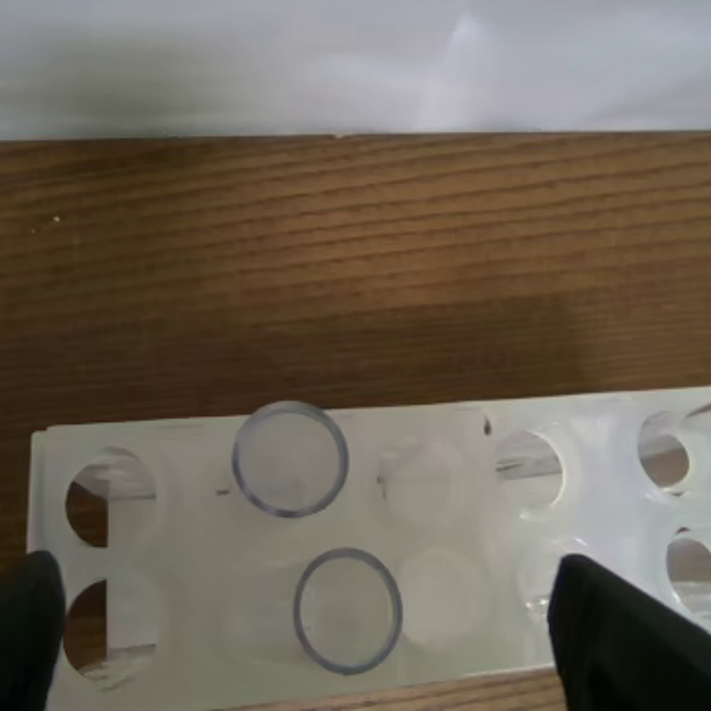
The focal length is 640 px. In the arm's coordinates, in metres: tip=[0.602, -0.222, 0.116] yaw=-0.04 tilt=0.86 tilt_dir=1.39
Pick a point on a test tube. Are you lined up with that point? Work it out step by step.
Test tube: at (291, 457)
Going straight down, the gripper lands at: (286, 598)
Gap right in the picture ≈ 0.000 m
Gap up in the picture ≈ 0.028 m
Picture right, in the arm's axes = (cos(yaw), sin(yaw)) = (cos(-0.04), sin(-0.04)) = (0.999, -0.040)
Picture up, in the arm's axes = (-sin(yaw), cos(yaw)) = (0.040, 0.999)
Move = gap right × picture right + gap up × picture up = 0.000 × (0.999, -0.040) + 0.028 × (0.040, 0.999) = (0.001, 0.028) m
New position = tip + move = (0.602, -0.222) + (0.001, 0.028) = (0.603, -0.194) m
Length of the move = √(0.001² + 0.028²) = 0.028 m
Lined up (within 0.02 m)? 0.028 ≥ 0.02, so no
